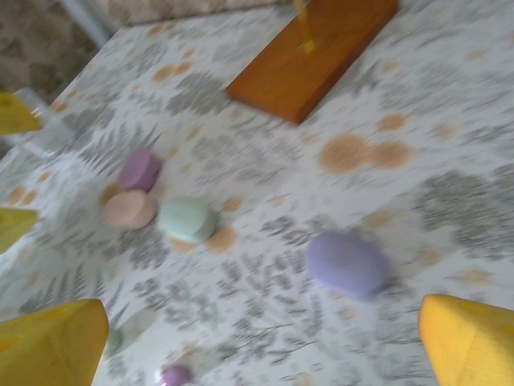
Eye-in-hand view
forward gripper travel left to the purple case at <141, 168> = 28 cm
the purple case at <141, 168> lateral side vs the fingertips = left
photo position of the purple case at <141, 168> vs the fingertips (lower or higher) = higher
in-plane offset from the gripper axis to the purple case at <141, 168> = 14 cm left / 6 cm down
